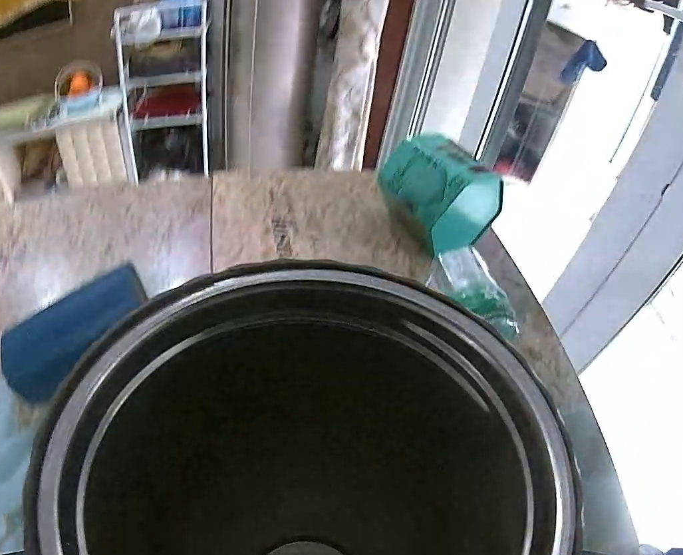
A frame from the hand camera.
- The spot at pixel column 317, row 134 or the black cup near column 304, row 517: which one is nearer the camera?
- the black cup near column 304, row 517
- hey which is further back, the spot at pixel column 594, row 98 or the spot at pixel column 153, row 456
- the spot at pixel column 594, row 98
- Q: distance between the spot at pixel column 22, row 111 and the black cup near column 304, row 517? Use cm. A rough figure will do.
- 195 cm
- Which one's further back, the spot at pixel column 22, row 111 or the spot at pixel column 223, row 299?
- the spot at pixel column 22, row 111
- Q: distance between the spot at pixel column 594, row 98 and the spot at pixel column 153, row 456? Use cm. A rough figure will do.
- 225 cm
